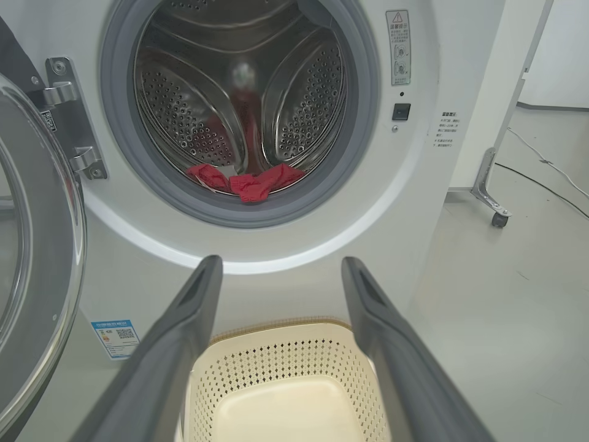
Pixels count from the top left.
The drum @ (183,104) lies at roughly 69.0 centimetres from the camera.
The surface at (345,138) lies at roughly 40.4 centimetres from the camera.
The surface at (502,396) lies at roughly 53.1 centimetres from the camera.
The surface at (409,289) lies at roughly 54.7 centimetres from the camera.
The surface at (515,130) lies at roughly 210.8 centimetres from the camera.
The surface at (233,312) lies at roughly 50.0 centimetres from the camera.
